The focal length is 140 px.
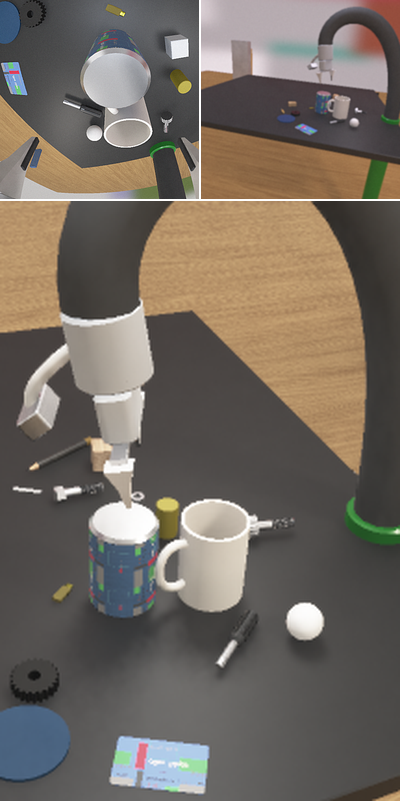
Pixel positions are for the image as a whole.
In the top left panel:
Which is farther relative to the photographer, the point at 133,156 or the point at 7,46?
the point at 133,156

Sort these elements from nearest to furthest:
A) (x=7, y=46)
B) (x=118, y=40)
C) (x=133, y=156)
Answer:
(x=118, y=40) < (x=7, y=46) < (x=133, y=156)

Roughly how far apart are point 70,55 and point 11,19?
0.139m

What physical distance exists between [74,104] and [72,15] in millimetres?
177

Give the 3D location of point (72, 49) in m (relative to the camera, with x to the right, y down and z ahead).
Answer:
(-0.048, -0.086, 0.228)

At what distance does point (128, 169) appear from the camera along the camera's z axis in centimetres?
255.0

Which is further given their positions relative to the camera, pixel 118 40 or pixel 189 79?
pixel 189 79

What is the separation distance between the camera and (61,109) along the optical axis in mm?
321

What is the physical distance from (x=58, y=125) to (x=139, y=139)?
225mm

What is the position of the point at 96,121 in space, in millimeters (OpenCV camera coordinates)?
(-9, 55, 338)

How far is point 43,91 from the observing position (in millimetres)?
291

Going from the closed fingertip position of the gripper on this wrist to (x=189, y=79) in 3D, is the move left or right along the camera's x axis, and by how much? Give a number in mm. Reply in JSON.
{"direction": "right", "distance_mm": 181}

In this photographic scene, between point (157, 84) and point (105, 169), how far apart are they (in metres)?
2.759

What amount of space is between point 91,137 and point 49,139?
0.583 feet

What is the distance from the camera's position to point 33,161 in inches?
80.58

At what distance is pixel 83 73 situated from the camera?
0.439ft

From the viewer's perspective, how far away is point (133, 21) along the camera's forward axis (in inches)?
7.39

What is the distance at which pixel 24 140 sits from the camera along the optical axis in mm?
2125

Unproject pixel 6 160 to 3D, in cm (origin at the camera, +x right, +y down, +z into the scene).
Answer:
(-6.2, 3.9, 7.0)

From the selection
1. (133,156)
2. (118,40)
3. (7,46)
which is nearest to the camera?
(118,40)

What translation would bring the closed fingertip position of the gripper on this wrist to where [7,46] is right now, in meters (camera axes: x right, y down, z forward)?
(-0.196, -0.138, 0.129)

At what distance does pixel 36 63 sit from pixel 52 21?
0.090 m

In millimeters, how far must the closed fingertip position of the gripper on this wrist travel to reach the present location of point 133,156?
401

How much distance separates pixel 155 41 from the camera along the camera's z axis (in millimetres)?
204

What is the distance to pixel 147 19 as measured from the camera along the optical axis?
7.21 inches

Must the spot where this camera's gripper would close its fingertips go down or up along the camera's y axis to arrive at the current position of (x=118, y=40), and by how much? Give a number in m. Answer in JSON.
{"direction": "up", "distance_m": 0.097}
